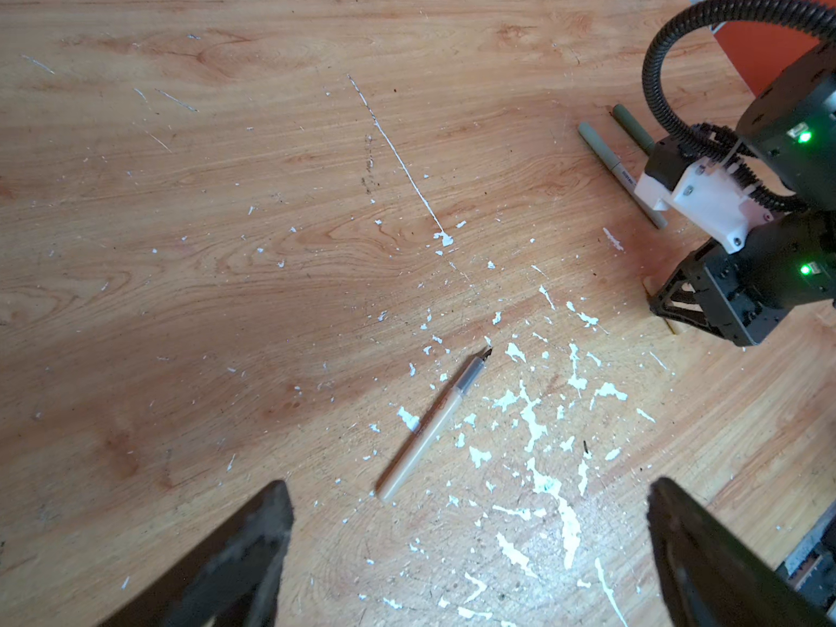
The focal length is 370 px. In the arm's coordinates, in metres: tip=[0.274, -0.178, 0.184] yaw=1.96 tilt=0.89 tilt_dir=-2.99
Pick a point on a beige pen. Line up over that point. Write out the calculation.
Beige pen: pixel (434, 422)
Where the gripper would land: (395, 470)
Offset right in the picture ≈ 0.025 m
Offset up in the picture ≈ 0.029 m
Picture right, in the arm's axes = (cos(yaw), sin(yaw)) = (cos(1.96), sin(1.96)) = (-0.379, 0.925)
Picture up, in the arm's axes = (-sin(yaw), cos(yaw)) = (-0.925, -0.379)
Move = offset right * picture right + offset up * picture up = 0.025 * (-0.379, 0.925) + 0.029 * (-0.925, -0.379) = (-0.036, 0.012) m
Target = tip + move = (0.274, -0.178) + (-0.036, 0.012) = (0.238, -0.166) m
Distance to move = sqrt((-0.036)^2 + 0.012^2) = 0.038 m
Lined up before the move (within 0.02 m)? 0.038 >= 0.02, so no
